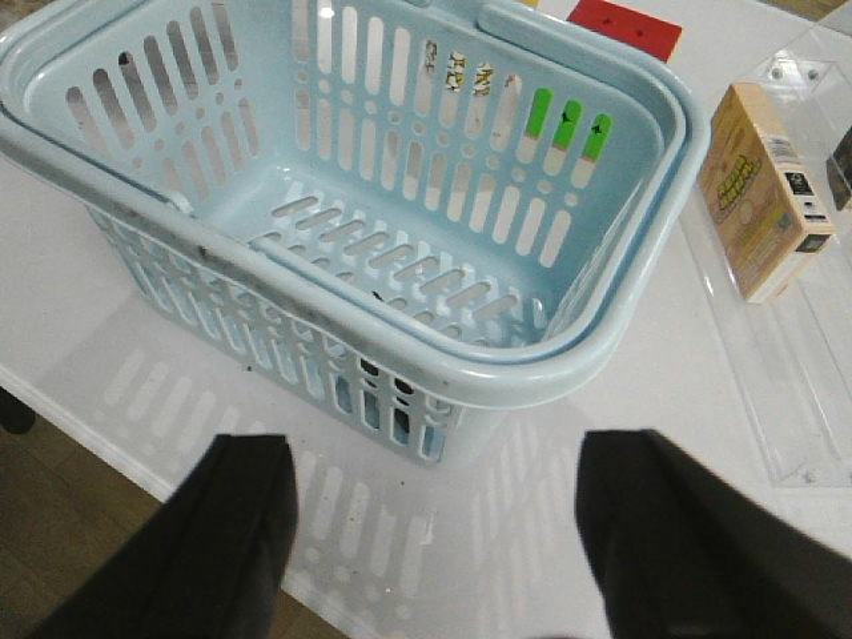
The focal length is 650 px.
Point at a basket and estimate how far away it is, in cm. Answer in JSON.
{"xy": [409, 205], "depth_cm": 49.6}
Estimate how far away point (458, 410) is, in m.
0.302
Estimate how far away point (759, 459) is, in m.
0.430
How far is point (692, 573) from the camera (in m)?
0.078
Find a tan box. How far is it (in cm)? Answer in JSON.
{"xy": [774, 225], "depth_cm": 46.0}
